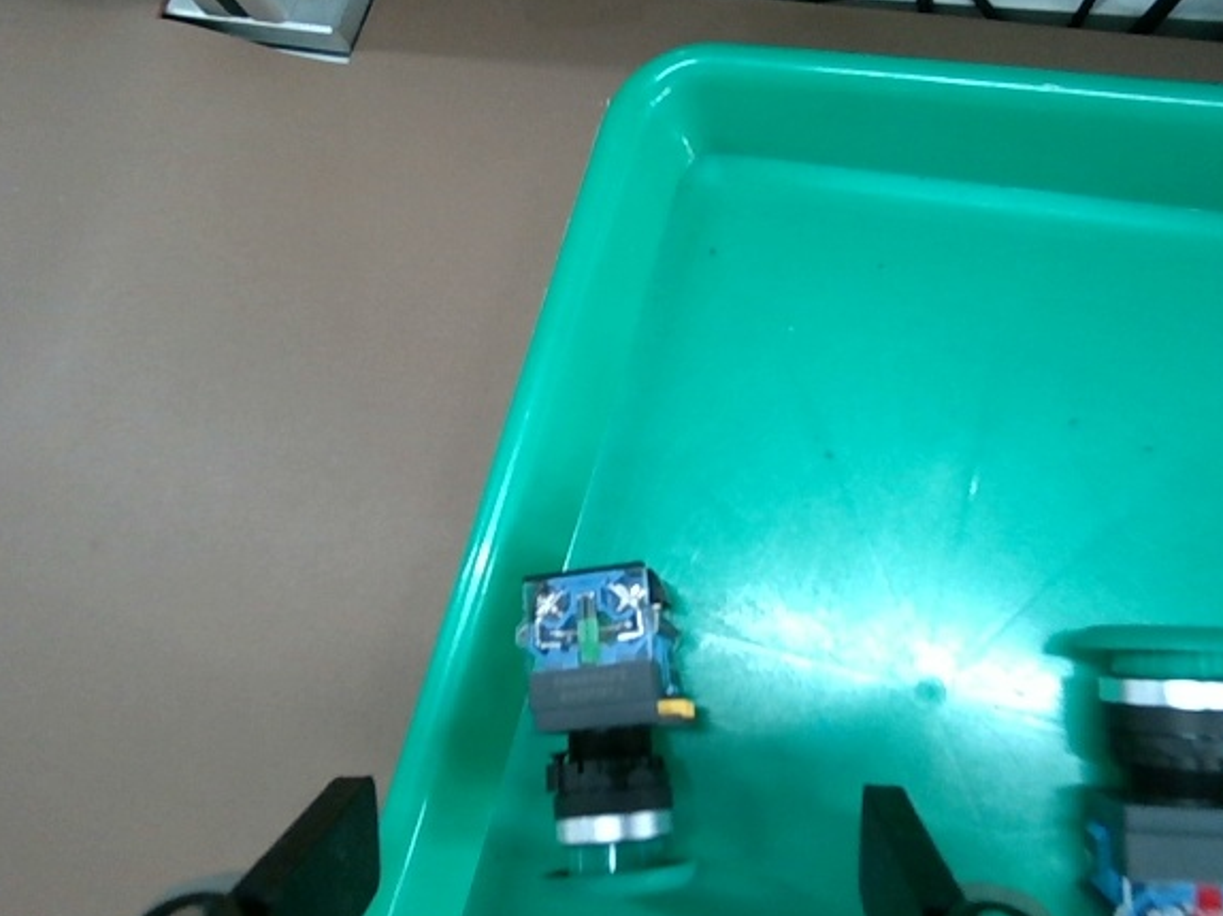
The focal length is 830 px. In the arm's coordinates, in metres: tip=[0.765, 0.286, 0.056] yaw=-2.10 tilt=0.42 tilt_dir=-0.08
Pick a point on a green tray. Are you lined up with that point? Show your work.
Green tray: at (555, 414)
Where the gripper would land: (664, 790)
Gap right in the image ≈ -0.030 m
Gap up in the image ≈ 0.099 m
Image right, in the arm's axes = (cos(yaw), sin(yaw)) = (cos(-2.10), sin(-2.10)) = (-0.505, -0.863)
Image up, in the arm's axes = (-sin(yaw), cos(yaw)) = (0.863, -0.505)
Move = gap right × image right + gap up × image up = -0.030 × (-0.505, -0.863) + 0.099 × (0.863, -0.505) = (0.101, -0.024) m
Goal = tip + move = (0.765, 0.286) + (0.101, -0.024) = (0.866, 0.262) m
Length of the move = √(0.101² + (-0.024)²) = 0.104 m
Lined up (within 0.02 m)? 0.104 ≥ 0.02, so no
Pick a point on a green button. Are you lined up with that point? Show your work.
Green button: at (599, 704)
Where the gripper would land: (664, 790)
Gap right in the image ≈ -0.014 m
Gap up in the image ≈ 0.020 m
Image right, in the arm's axes = (cos(yaw), sin(yaw)) = (cos(-2.10), sin(-2.10)) = (-0.505, -0.863)
Image up, in the arm's axes = (-sin(yaw), cos(yaw)) = (0.863, -0.505)
Move = gap right × image right + gap up × image up = -0.014 × (-0.505, -0.863) + 0.020 × (0.863, -0.505) = (0.024, 0.002) m
Goal = tip + move = (0.765, 0.286) + (0.024, 0.002) = (0.789, 0.288) m
Length of the move = √(0.024² + 0.002²) = 0.024 m
Lined up (within 0.02 m)? 0.024 ≥ 0.02, so no
